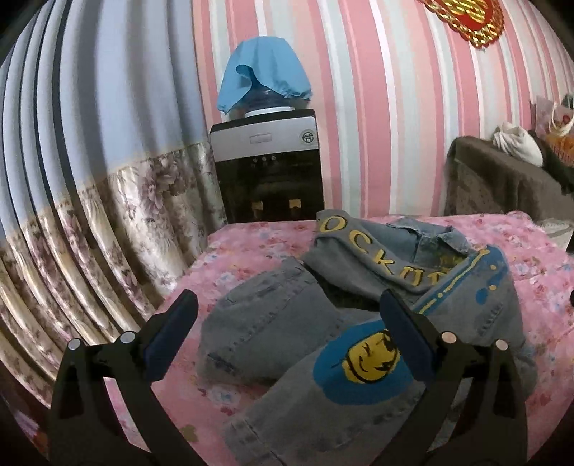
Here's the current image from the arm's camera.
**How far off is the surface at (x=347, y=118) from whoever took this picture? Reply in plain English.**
Looks like 85.4 cm.

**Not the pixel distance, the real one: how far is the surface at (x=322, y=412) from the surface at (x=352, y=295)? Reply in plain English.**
Approximately 16.8 cm.

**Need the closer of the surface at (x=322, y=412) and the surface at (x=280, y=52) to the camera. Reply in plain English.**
The nearer one is the surface at (x=322, y=412).

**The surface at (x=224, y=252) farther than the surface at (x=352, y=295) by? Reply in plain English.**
Depth difference is 21.6 cm.

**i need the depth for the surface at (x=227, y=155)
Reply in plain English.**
I'd estimate 67.9 cm.

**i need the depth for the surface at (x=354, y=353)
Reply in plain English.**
Looks like 15.8 cm.

